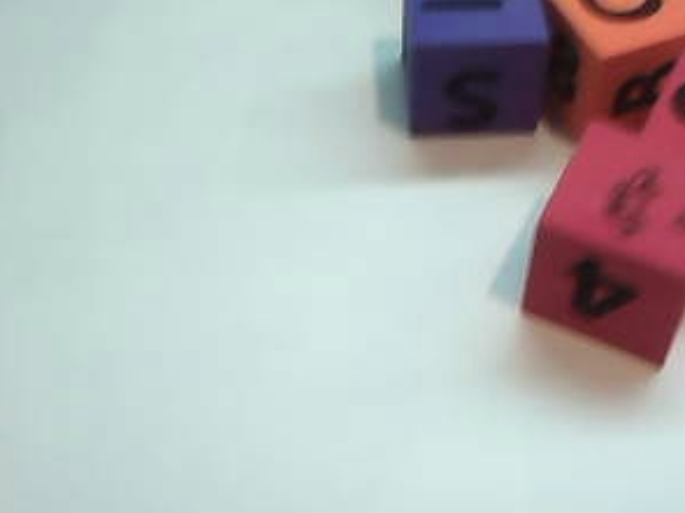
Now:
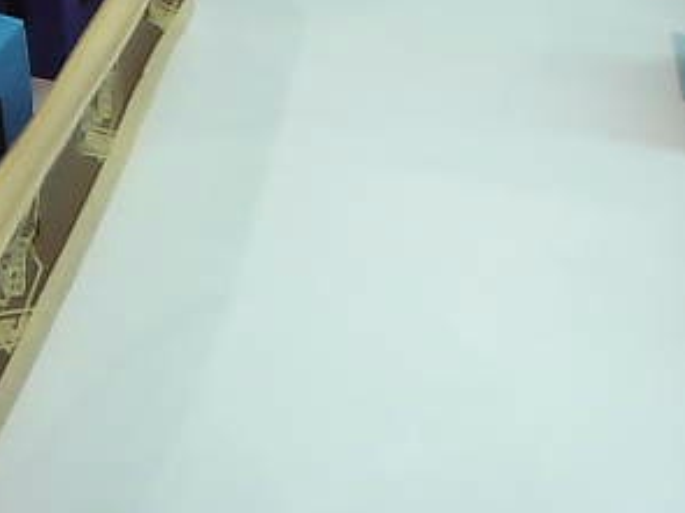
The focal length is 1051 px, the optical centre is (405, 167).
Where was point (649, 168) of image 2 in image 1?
[339, 214]
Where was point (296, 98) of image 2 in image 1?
[0, 227]
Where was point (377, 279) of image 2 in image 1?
[79, 417]
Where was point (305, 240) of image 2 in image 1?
[12, 392]
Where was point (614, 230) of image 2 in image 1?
[302, 297]
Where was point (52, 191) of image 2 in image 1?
out of view
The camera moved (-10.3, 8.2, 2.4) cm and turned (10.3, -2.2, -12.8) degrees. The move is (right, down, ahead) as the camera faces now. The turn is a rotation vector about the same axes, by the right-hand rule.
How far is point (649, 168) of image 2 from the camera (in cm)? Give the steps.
Match in image 1: (339, 214)
Lens distortion: small
Corrected for the turn = (339, 214) rotated by (-10.3, 2.2, 12.8) degrees = (348, 393)
Parallax in x = 348 - 649 = -301 px
Pixels from centre = 348 - 405 = -57 px
Depth = (focal length · move right - pixels from centre · move ahead) / parallax = (1051 · (-10.3) - (-57) · 2.4) / (-301) = (-10825.3 - (-136.8)) / (-301) = -10688.5 / (-301) = 35.5 cm
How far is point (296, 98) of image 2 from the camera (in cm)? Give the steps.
Match in image 1: (0, 227)
Lens distortion: small
Corrected for the turn = (0, 227) rotated by (-10.3, 2.2, 12.8) degrees = (14, 328)
Parallax in x = 14 - 296 = -282 px
Pixels from centre = 14 - 405 = -391 px
Depth = (focal length · move right - pixels from centre · move ahead) / parallax = (1051 · (-10.3) - (-391) · 2.4) / (-282) = (-10825.3 - (-938.4)) / (-282) = -9886.9 / (-282) = 35.1 cm
